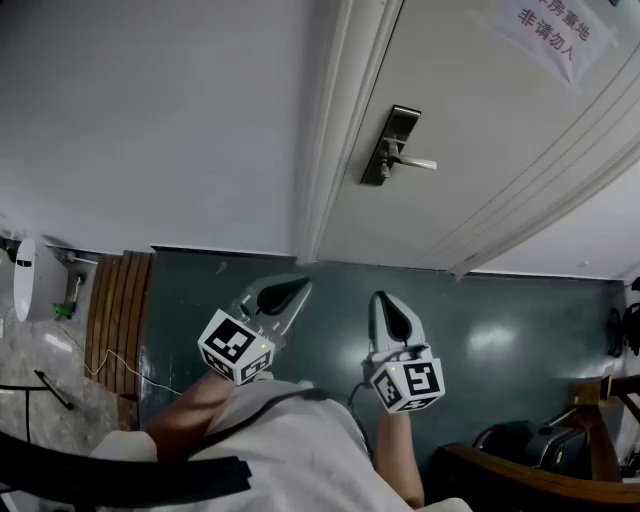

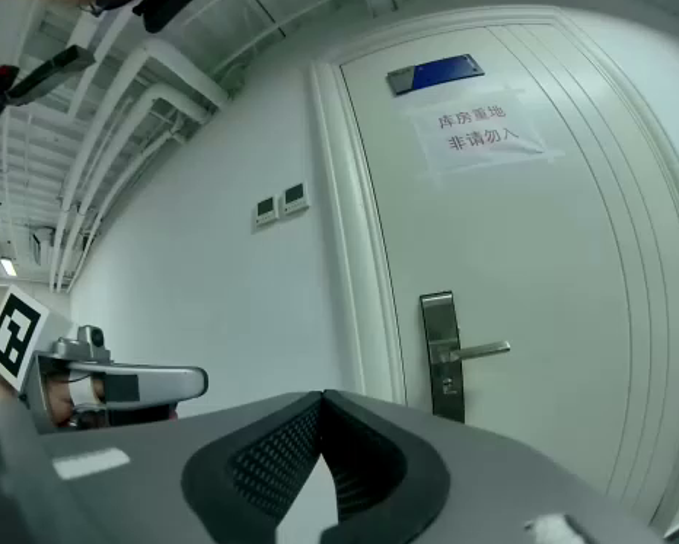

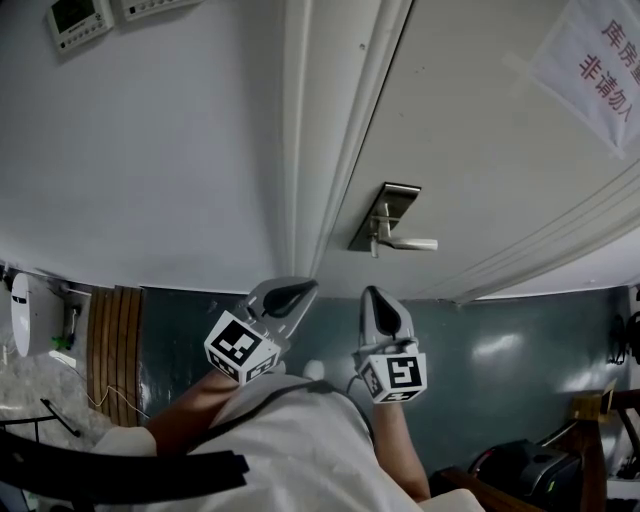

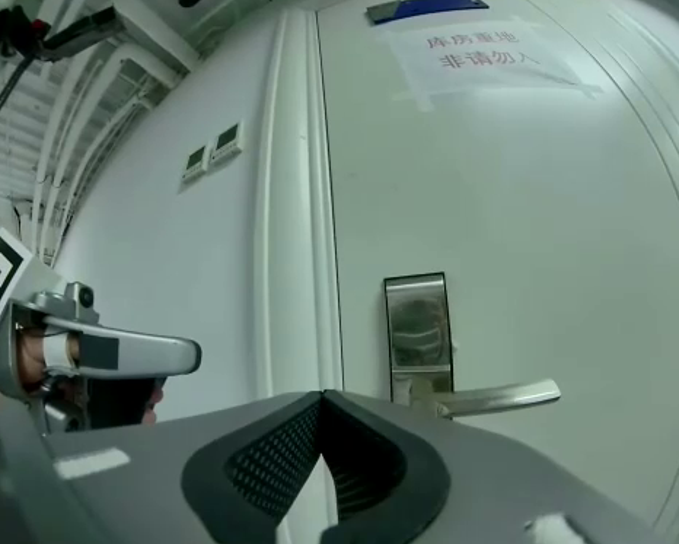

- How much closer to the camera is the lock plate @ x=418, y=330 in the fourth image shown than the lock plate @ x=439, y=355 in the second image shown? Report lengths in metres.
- 0.213 m
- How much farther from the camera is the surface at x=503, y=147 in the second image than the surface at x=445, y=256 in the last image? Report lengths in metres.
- 0.197 m
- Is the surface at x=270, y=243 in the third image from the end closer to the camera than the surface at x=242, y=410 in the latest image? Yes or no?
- no
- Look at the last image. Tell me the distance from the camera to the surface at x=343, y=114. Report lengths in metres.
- 0.329 m
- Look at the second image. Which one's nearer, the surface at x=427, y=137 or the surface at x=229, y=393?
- the surface at x=427, y=137
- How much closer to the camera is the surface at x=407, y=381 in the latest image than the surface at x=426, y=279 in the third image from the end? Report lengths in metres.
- 0.263 m
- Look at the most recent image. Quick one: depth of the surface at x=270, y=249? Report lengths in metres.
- 0.298 m
